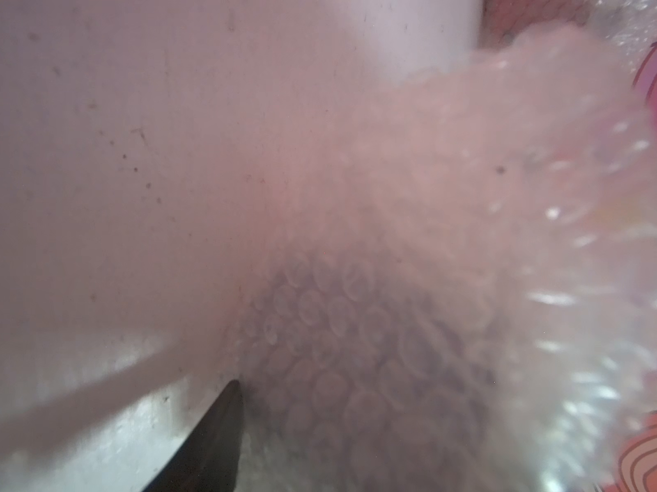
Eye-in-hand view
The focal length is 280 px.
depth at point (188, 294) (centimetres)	9
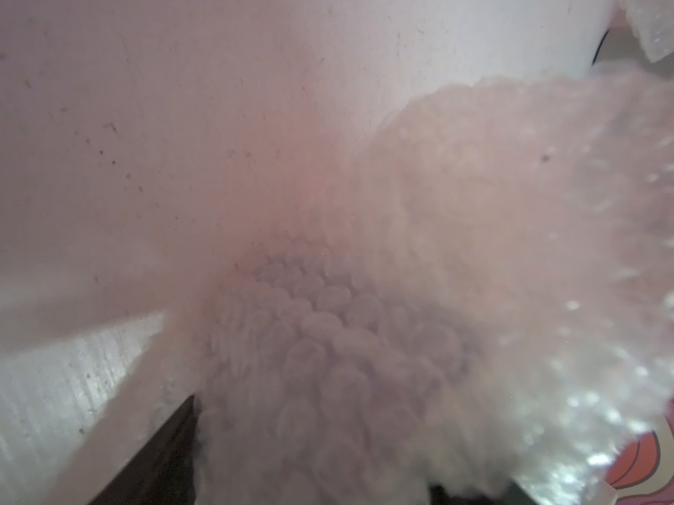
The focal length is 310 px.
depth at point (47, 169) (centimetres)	7
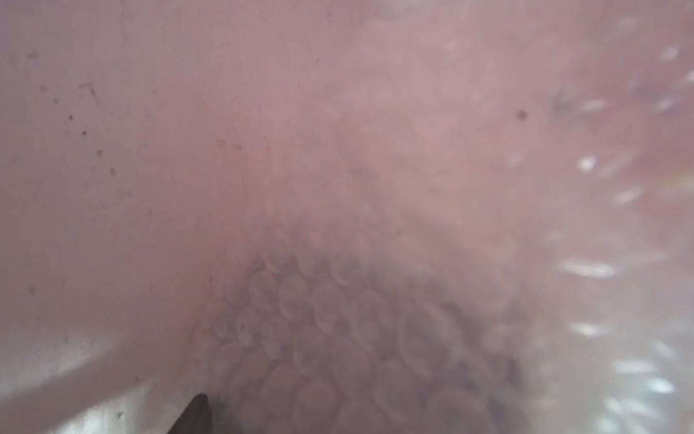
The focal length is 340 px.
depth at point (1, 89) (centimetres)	6
